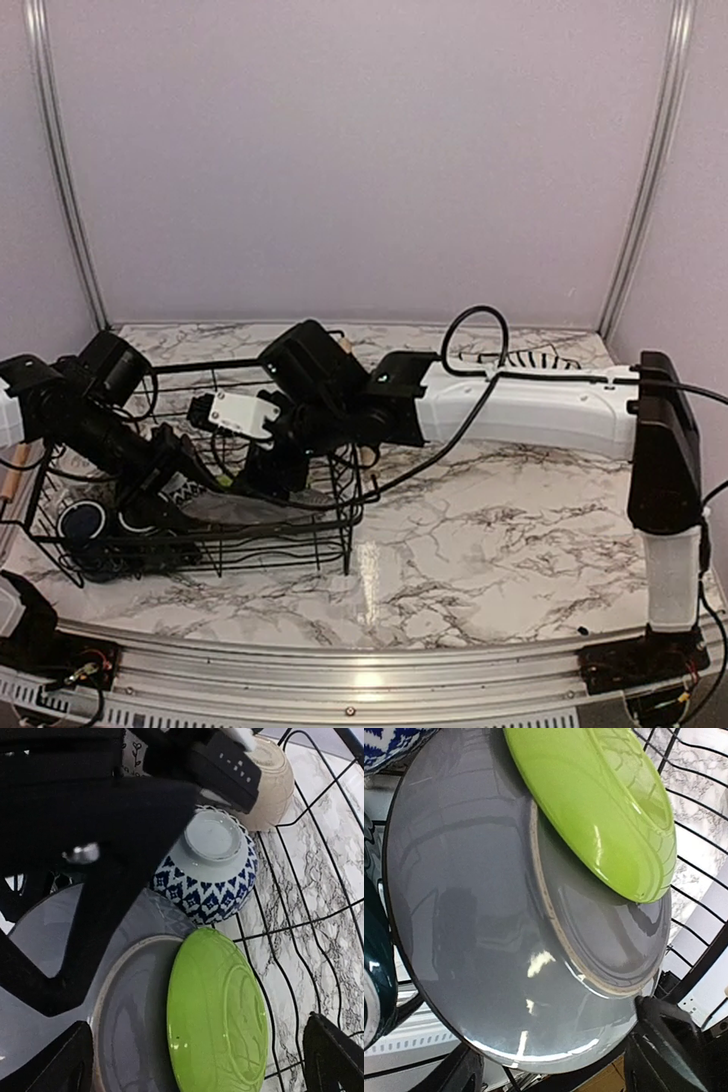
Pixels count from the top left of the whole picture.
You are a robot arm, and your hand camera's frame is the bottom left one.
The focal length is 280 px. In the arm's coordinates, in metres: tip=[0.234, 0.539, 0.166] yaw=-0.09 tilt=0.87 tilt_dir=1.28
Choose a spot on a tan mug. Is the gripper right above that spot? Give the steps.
Tan mug: pixel (269, 770)
Going straight down, the gripper lands at: (155, 1019)
Offset right in the image ~ 0.092 m
Offset up in the image ~ 0.223 m
Image right, in the arm's axes = (cos(yaw), sin(yaw)) = (cos(-0.09), sin(-0.09)) = (0.996, -0.090)
Image up, in the arm's axes = (-sin(yaw), cos(yaw)) = (0.090, 0.996)
Move = offset right * image right + offset up * image up = 0.092 * (0.996, -0.090) + 0.223 * (0.090, 0.996) = (0.112, 0.214) m
Goal = tip + move = (0.234, 0.539) + (0.112, 0.214) = (0.346, 0.753) m
Length of the move = sqrt(0.112**2 + 0.214**2) = 0.242 m
Lined up (within 0.02 m)? 0.242 >= 0.02, so no
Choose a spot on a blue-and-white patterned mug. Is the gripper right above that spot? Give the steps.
Blue-and-white patterned mug: pixel (209, 865)
Going straight down, the gripper lands at: (155, 1019)
Offset right in the image ~ 0.031 m
Offset up in the image ~ 0.117 m
Image right, in the arm's axes = (cos(yaw), sin(yaw)) = (cos(-0.09), sin(-0.09)) = (0.996, -0.090)
Image up, in the arm's axes = (-sin(yaw), cos(yaw)) = (0.090, 0.996)
Move = offset right * image right + offset up * image up = 0.031 * (0.996, -0.090) + 0.117 * (0.090, 0.996) = (0.041, 0.114) m
Goal = tip + move = (0.234, 0.539) + (0.041, 0.114) = (0.275, 0.653) m
Length of the move = sqrt(0.041**2 + 0.114**2) = 0.121 m
Lined up (within 0.02 m)? 0.121 >= 0.02, so no
